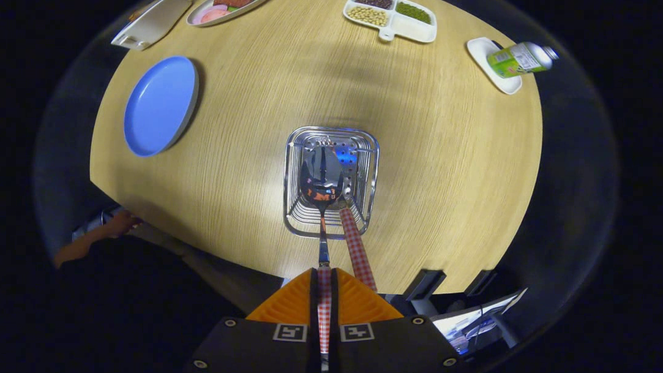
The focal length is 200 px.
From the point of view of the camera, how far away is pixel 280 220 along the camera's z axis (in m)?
0.274

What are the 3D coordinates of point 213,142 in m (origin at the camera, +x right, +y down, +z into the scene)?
(-0.173, -0.075, 0.253)

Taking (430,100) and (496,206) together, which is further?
(496,206)

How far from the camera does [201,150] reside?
25.6cm

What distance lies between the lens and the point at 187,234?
11.24 inches

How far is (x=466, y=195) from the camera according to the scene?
0.258 m

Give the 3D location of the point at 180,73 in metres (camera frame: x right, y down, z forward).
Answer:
(-0.253, -0.224, 0.210)

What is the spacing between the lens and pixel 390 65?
21.9 cm

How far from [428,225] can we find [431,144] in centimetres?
13.3

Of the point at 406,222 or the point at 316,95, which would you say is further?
the point at 406,222

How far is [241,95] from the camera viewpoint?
0.236m

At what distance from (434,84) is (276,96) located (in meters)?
0.221

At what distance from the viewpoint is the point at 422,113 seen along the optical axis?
0.767 ft

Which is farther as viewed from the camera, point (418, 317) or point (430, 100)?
point (430, 100)

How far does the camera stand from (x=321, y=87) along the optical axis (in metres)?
0.232

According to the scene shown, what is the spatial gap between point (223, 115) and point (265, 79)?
8.5 cm

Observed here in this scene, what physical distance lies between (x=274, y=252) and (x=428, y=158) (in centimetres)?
27.4
